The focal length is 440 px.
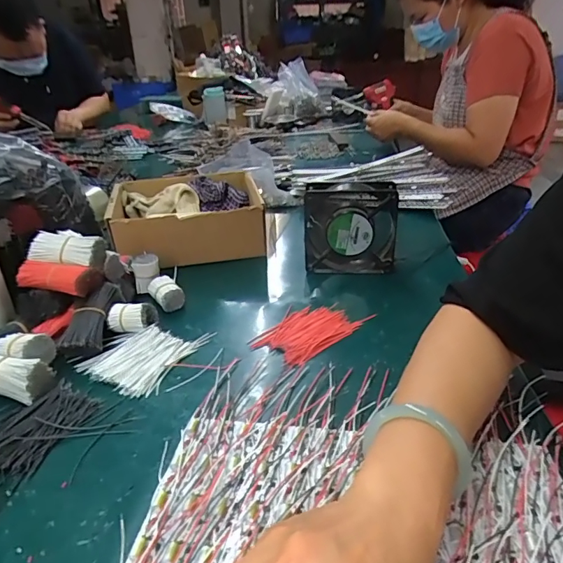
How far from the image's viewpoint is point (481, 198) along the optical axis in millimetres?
1171

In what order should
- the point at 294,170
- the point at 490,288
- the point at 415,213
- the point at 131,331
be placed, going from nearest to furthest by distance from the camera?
the point at 490,288, the point at 131,331, the point at 415,213, the point at 294,170

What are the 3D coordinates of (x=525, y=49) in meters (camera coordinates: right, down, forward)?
(0.575, -0.545, 1.043)

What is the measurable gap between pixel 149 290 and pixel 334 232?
9.74 inches

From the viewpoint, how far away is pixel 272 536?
0.217 m

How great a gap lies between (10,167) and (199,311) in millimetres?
288

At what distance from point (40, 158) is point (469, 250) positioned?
1.103 metres

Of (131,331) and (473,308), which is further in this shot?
(131,331)

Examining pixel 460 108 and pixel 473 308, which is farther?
pixel 460 108

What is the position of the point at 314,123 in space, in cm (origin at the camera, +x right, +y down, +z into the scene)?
(12.4, -59.0, 165.9)

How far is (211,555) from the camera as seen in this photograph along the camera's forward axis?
278mm

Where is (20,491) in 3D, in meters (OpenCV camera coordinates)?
(-0.195, 0.157, 0.332)

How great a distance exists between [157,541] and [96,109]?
196.5cm

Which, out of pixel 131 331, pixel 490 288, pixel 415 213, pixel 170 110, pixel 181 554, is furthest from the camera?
pixel 170 110

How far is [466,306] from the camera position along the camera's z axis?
0.364m

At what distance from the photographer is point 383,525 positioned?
22.4cm

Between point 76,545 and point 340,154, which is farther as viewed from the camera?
point 340,154

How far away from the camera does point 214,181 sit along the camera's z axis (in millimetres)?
729

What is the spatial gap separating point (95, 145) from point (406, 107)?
3.174 feet

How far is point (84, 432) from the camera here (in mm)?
382

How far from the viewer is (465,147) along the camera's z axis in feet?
3.750

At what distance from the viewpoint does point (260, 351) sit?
0.468 m

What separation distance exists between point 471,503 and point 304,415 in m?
0.140
